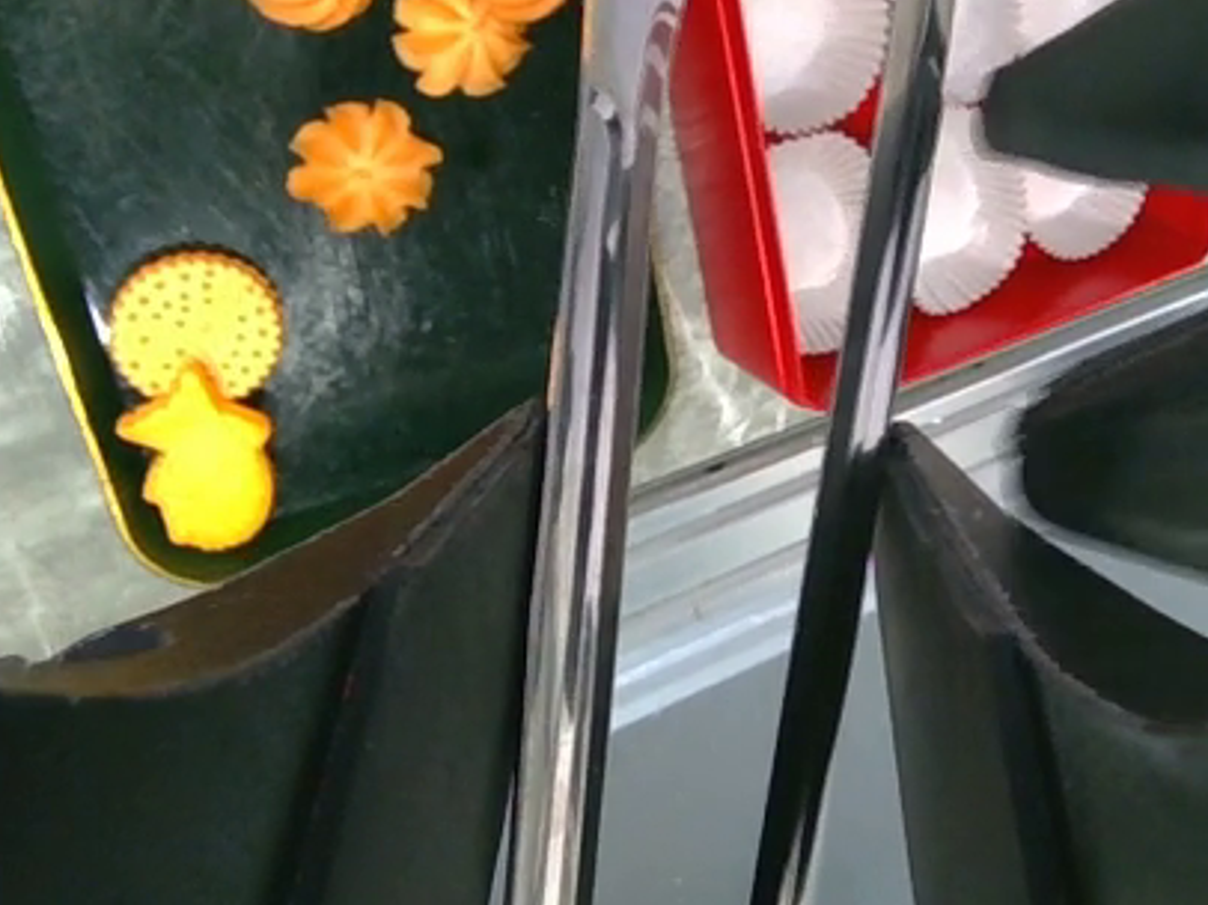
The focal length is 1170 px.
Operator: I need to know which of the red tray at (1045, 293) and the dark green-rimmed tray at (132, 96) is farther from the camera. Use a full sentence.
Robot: Of the red tray at (1045, 293) and the dark green-rimmed tray at (132, 96), the one with the larger depth is the red tray.
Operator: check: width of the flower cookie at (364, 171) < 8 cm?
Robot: Yes.
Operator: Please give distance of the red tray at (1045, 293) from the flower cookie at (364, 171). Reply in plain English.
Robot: Straight-line distance, the red tray at (1045, 293) to the flower cookie at (364, 171): 26 cm.
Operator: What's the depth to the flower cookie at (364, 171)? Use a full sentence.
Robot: In this image, the depth of the flower cookie at (364, 171) is roughly 36 cm.
